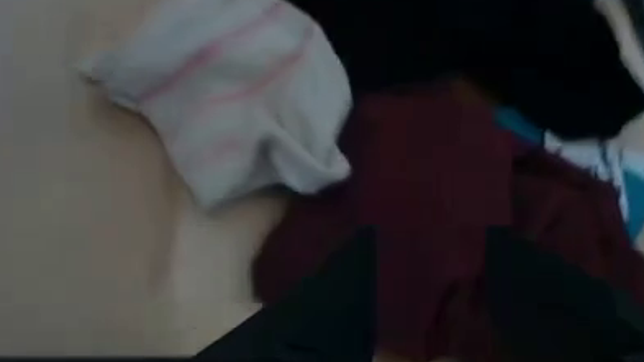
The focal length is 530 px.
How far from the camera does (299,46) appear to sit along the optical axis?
20.5 centimetres

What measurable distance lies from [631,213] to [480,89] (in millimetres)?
89

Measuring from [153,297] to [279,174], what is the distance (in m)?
0.058

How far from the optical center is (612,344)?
0.058 meters

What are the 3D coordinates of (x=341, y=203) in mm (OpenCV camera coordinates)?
(7, 8, 190)

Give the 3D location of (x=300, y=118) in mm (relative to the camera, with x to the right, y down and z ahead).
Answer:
(-7, -23, 194)

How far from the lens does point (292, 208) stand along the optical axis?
0.199m

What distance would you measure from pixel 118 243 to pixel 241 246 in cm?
4.1

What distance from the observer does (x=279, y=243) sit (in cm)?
19.0

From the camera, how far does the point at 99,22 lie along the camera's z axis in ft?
0.757

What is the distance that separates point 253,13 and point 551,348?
0.174 metres

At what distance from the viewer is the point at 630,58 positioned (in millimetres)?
279

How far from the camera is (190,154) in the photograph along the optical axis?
0.203 metres

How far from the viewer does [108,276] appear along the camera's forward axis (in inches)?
7.25

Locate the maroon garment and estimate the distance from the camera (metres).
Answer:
(462, 185), 0.185 metres

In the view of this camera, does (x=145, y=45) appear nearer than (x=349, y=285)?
No

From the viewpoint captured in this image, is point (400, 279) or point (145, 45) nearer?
point (400, 279)

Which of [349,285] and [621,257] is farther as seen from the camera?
[621,257]
